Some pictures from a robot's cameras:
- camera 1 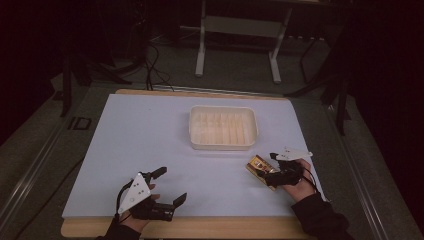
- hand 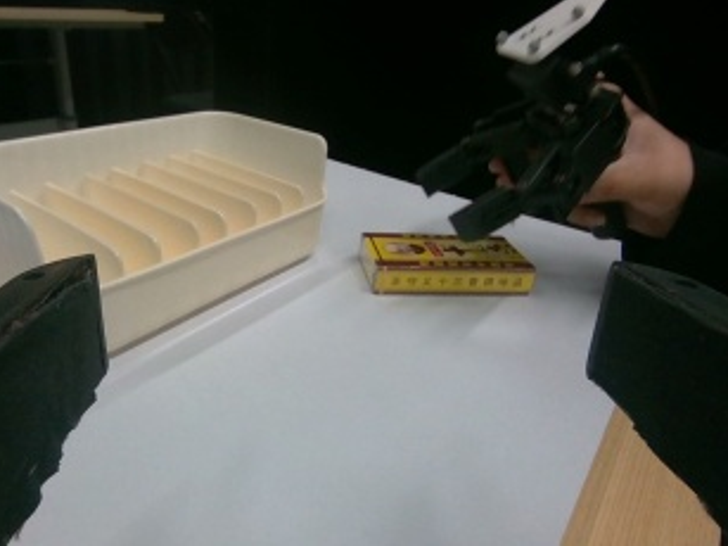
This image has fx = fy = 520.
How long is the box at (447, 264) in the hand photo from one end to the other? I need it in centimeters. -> 12.5
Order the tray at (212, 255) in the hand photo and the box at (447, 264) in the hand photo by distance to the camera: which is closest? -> tray
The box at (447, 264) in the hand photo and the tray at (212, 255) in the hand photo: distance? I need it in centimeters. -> 17.1
